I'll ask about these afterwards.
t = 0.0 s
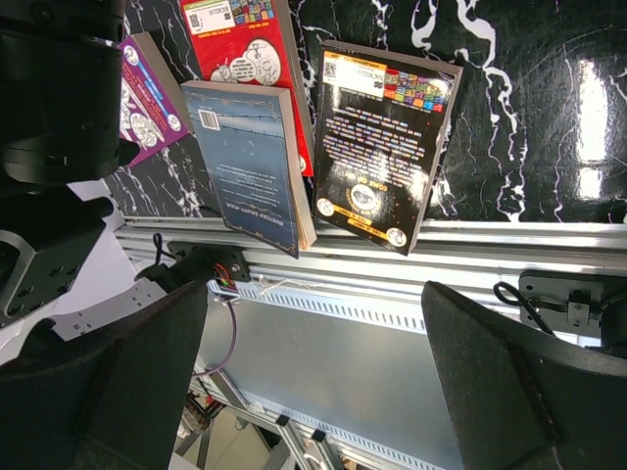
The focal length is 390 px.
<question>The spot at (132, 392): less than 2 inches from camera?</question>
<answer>no</answer>
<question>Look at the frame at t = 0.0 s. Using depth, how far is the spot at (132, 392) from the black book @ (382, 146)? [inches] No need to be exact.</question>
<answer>Roughly 13 inches.</answer>
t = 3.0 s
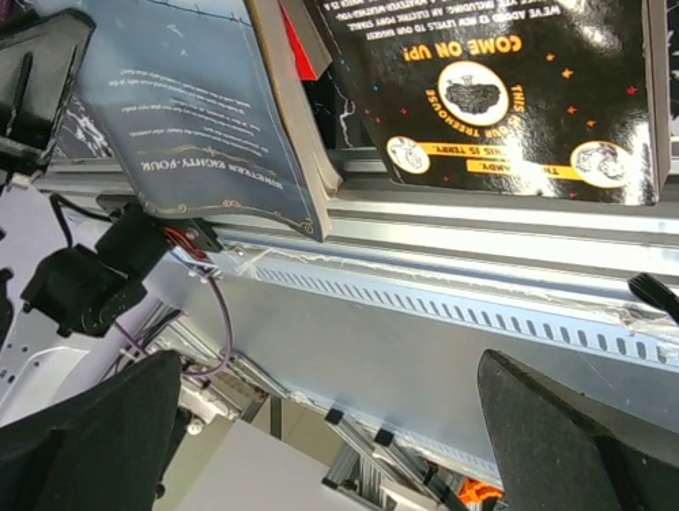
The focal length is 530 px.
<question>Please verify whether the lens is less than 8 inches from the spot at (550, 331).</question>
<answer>no</answer>
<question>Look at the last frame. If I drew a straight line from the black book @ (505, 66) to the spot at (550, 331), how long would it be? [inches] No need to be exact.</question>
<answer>Approximately 8 inches.</answer>
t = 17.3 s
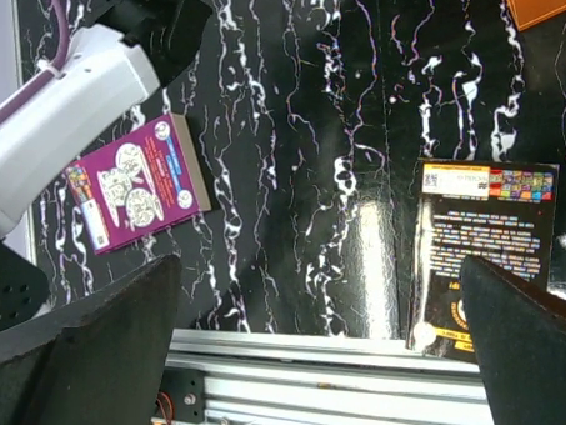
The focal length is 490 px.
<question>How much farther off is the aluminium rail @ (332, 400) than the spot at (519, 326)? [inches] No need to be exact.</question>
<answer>Depth difference is 18 inches.</answer>
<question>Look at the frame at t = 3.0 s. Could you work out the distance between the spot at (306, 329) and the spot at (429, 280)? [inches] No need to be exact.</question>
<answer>Looks like 11 inches.</answer>
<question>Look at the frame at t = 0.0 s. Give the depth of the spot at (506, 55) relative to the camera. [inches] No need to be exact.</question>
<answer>Approximately 12 inches.</answer>
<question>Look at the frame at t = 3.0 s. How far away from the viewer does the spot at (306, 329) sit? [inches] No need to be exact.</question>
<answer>Roughly 25 inches.</answer>
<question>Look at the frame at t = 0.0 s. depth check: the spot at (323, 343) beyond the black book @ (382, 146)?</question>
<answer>yes</answer>
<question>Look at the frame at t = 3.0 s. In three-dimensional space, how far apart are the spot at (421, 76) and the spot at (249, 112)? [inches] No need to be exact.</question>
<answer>They're about 4 inches apart.</answer>
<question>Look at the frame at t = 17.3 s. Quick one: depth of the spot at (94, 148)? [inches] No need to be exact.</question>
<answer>29 inches.</answer>
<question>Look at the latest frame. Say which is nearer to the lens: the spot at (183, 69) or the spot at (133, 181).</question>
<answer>Closer: the spot at (183, 69)</answer>
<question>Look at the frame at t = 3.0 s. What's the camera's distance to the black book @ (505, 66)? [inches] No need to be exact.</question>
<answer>It's 8 inches away.</answer>
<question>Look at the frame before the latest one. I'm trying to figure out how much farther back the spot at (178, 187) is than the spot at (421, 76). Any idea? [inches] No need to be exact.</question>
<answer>Roughly 6 inches farther from the camera.</answer>
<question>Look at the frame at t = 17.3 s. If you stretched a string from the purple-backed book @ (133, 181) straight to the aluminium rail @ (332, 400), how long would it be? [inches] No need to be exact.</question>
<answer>I get 15 inches.</answer>
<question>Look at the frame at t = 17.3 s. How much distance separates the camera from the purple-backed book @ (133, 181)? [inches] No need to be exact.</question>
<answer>26 inches or so.</answer>
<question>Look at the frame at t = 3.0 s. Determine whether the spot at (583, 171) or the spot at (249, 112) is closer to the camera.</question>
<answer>The closer one is the spot at (583, 171).</answer>
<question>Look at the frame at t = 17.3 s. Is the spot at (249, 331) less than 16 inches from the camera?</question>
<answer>no</answer>
